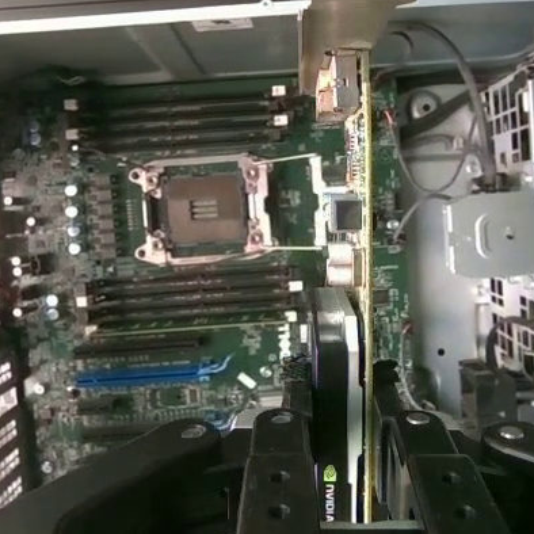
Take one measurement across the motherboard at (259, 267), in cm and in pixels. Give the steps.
Real size ≈ 28.1 cm
Endpoints: (11, 284), (403, 258)
Size in pixels = √((403 − 11)² + (284 − 258)²) = 393 px
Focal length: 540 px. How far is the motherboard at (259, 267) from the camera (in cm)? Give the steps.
Depth = focal length × real size ÷ size in pixels = 540 × 28.1 ÷ 393 = 38.6 cm
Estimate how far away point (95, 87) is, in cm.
37.7
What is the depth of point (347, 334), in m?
0.13
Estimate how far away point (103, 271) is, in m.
0.38
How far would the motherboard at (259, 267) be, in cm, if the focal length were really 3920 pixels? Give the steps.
Depth = focal length × real size ÷ size in pixels = 3920 × 28.1 ÷ 393 = 280.3 cm
